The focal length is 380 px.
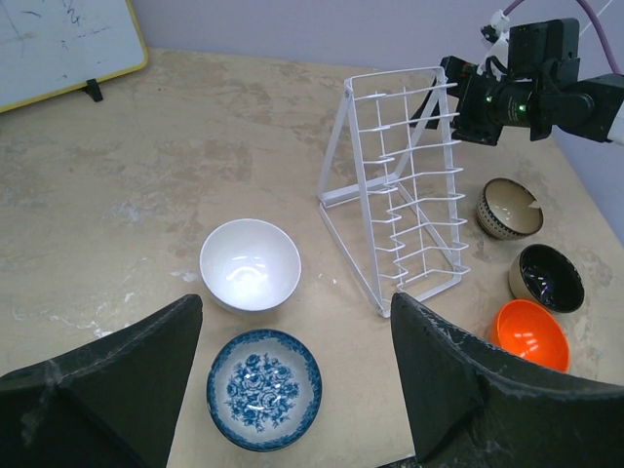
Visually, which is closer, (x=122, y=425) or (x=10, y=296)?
(x=122, y=425)

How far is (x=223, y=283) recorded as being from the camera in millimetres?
463

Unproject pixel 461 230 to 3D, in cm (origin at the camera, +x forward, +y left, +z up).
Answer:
(64.7, -24.7, 1.2)

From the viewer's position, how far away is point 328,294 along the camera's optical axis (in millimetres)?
521

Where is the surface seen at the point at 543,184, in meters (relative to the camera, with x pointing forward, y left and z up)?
(0.775, -0.467, 0.109)

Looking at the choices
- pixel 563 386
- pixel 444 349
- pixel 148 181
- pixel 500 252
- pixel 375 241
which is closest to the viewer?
pixel 563 386

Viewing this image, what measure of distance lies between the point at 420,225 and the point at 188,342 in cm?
52.9

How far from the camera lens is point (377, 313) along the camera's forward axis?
528mm

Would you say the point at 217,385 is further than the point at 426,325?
Yes

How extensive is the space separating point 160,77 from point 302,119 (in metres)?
0.249

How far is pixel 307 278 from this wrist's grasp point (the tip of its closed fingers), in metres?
0.378

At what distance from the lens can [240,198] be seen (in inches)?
22.00

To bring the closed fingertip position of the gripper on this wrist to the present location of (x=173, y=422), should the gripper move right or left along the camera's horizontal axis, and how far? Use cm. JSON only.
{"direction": "left", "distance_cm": 3.8}

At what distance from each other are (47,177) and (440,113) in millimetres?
553

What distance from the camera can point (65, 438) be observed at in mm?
70

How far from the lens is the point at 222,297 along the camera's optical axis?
1.490 ft

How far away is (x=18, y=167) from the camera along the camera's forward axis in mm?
489

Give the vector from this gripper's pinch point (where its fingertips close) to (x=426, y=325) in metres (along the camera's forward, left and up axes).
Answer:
(-0.043, -0.039, 0.000)

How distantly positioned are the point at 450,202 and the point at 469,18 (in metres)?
0.440

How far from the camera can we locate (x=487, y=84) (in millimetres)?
518

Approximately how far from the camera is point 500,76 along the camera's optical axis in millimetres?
525

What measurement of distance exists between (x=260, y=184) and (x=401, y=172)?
0.246 m

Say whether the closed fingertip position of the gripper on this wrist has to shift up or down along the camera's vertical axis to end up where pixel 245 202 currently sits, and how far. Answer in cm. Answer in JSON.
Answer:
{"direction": "up", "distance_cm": 7.6}

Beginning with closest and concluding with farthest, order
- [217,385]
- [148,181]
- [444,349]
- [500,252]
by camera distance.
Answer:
[444,349]
[217,385]
[148,181]
[500,252]

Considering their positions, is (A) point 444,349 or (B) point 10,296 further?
(B) point 10,296

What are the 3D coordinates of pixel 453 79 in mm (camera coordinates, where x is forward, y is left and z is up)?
(543, -197, 228)

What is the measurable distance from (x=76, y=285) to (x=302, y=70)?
1.809ft
